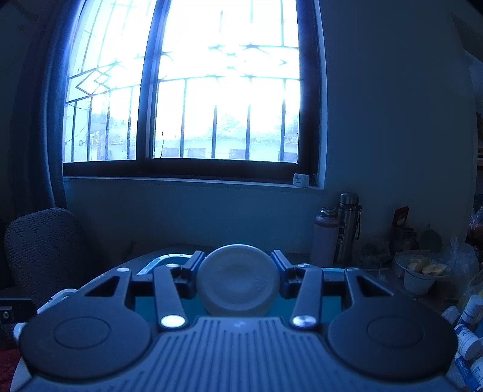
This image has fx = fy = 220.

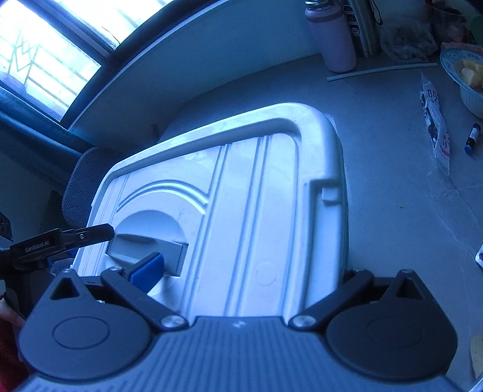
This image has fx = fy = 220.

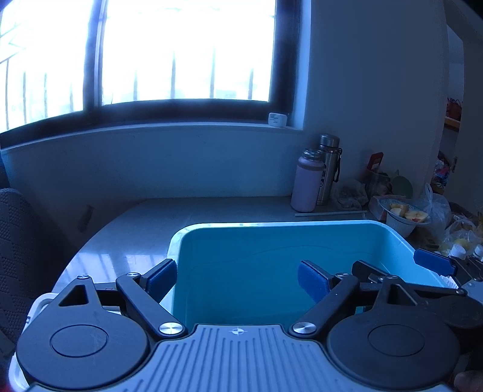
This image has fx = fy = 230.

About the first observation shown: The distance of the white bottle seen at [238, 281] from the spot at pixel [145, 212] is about 760 mm.
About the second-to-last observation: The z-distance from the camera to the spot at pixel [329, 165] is 95 mm.
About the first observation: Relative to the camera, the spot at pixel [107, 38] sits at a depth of 789 mm.
